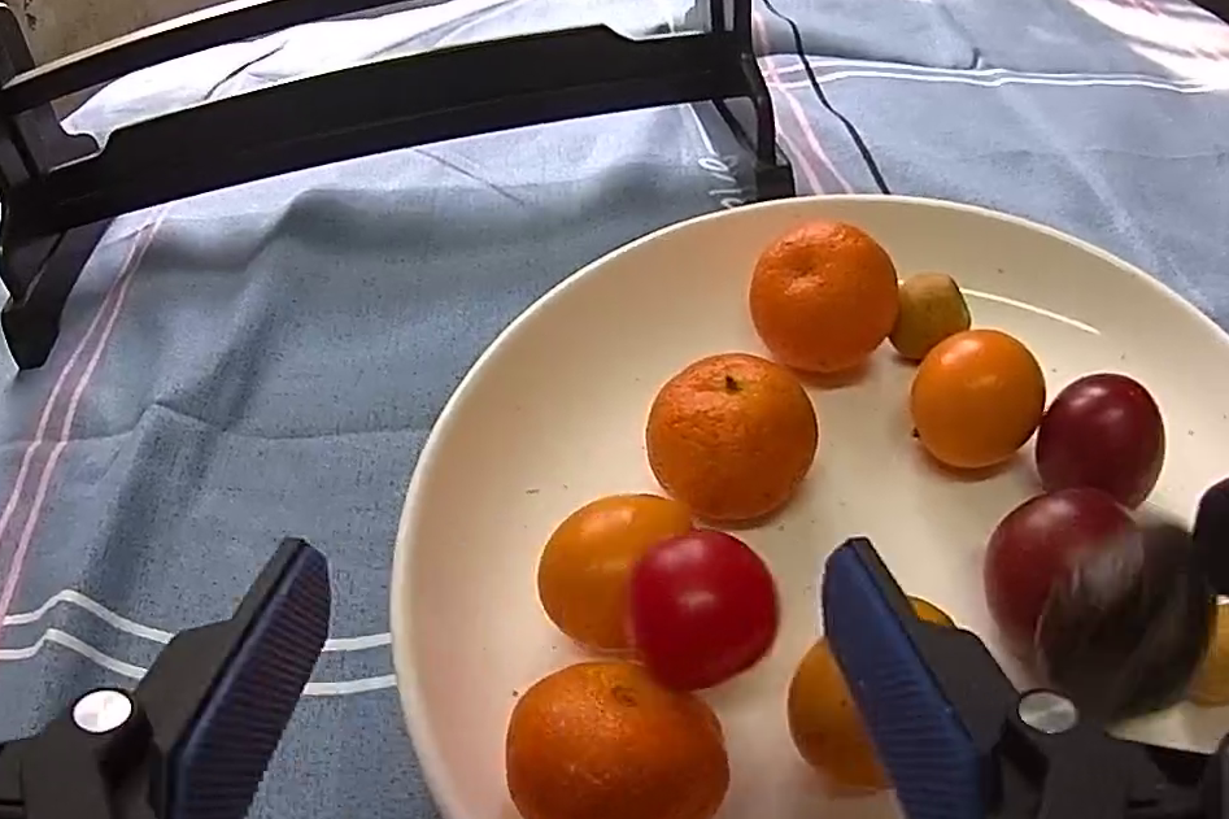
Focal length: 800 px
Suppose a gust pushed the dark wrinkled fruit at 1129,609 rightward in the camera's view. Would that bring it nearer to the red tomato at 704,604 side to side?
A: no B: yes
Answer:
A
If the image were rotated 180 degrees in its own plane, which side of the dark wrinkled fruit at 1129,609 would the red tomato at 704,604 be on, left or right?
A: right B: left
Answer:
A
